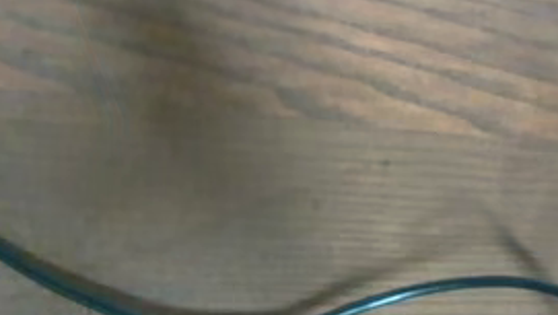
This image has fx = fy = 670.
the spot at (79, 159) → the spot at (295, 27) length (cm) = 11
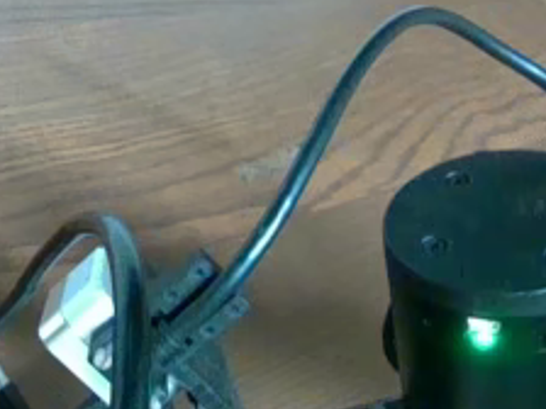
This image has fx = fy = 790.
the spot at (522, 407) → the spot at (398, 147) length (cm) = 47
